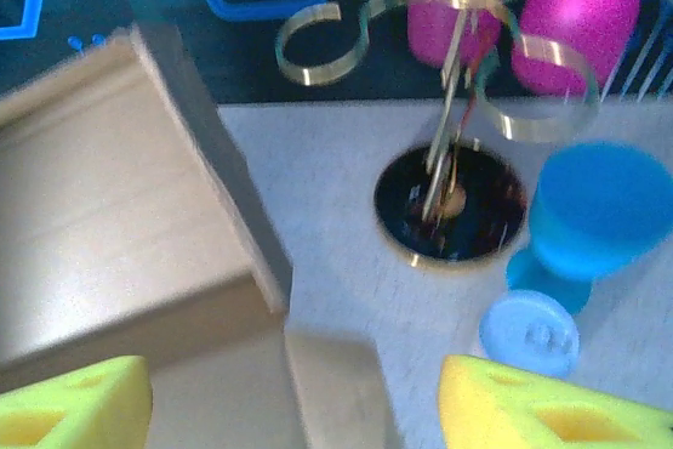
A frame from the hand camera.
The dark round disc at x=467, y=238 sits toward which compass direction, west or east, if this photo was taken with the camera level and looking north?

east

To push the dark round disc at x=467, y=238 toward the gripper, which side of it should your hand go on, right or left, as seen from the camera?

right

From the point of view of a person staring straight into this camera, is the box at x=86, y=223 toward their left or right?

right

